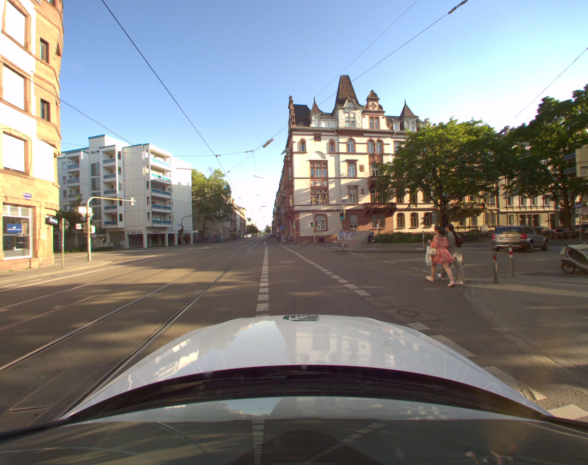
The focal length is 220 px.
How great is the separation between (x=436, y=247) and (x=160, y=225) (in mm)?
45042

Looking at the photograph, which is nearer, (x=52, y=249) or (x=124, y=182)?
(x=52, y=249)

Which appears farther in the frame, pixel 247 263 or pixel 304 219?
pixel 304 219

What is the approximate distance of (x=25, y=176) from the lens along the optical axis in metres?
12.1

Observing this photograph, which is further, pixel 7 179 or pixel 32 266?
pixel 32 266

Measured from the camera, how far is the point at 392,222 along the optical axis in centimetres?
3453

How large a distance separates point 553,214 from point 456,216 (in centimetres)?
1986

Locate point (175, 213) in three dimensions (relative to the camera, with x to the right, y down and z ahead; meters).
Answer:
(-25.52, -3.67, 45.93)

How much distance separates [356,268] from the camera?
29.9 feet

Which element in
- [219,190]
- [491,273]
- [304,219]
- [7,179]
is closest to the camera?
[491,273]

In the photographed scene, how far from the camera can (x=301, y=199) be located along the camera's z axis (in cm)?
3275

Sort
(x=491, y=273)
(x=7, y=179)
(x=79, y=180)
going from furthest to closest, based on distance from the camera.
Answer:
(x=79, y=180), (x=7, y=179), (x=491, y=273)

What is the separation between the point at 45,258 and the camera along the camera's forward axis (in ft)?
42.8

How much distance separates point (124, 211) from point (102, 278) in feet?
129

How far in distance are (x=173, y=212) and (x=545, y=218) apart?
69.7m

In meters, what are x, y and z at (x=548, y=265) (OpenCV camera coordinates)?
(10.11, 1.38, 8.88)

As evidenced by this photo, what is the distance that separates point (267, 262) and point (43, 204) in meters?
13.9

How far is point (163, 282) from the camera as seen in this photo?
7670 mm

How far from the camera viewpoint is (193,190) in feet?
200

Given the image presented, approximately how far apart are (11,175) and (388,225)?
37.2 m

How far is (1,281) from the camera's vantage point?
28.8 ft

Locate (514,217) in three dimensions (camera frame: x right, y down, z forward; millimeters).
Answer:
(37455, -2369, 38149)

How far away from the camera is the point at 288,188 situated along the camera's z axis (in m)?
34.1
